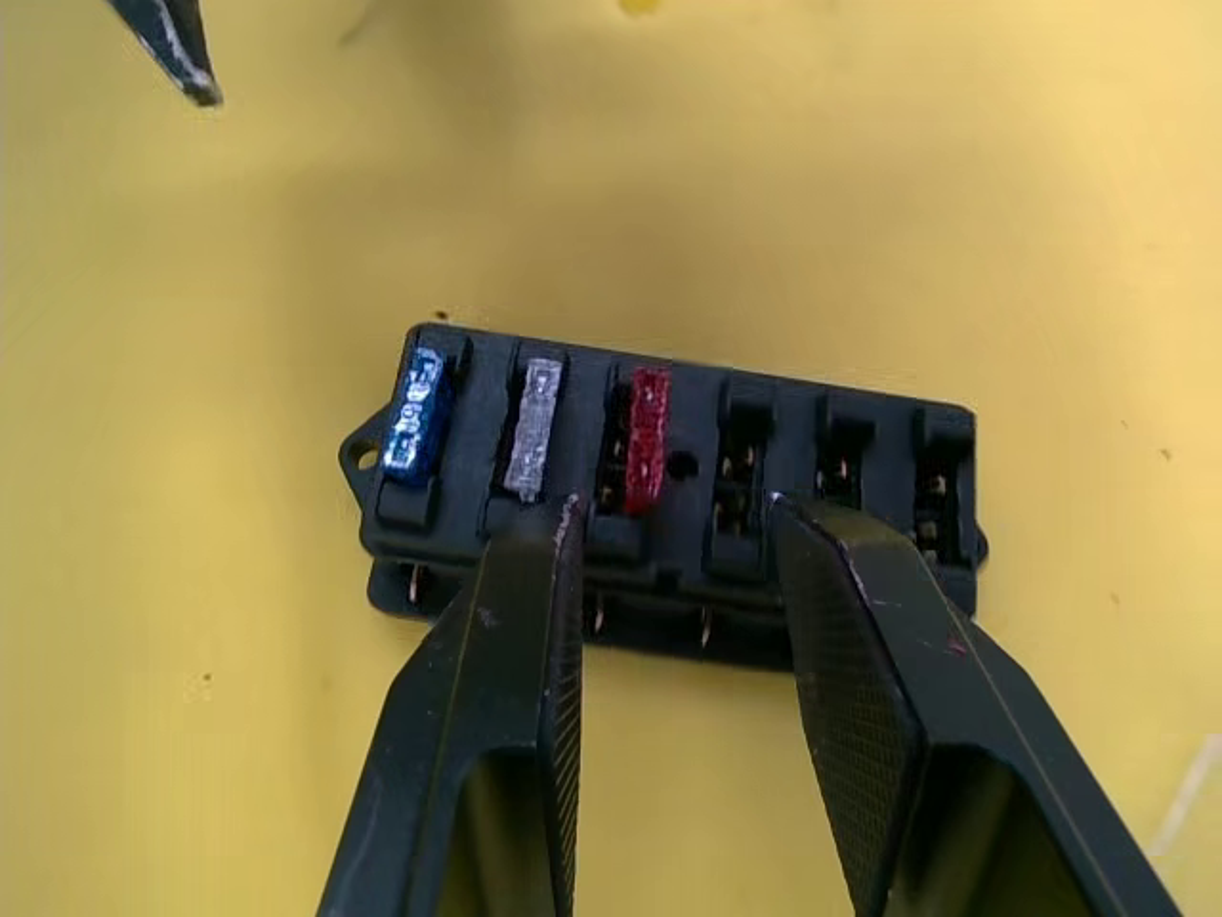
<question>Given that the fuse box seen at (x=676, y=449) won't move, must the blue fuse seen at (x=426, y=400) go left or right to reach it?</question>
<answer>right</answer>
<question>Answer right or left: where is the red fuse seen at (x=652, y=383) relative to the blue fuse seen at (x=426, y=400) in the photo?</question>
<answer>right</answer>
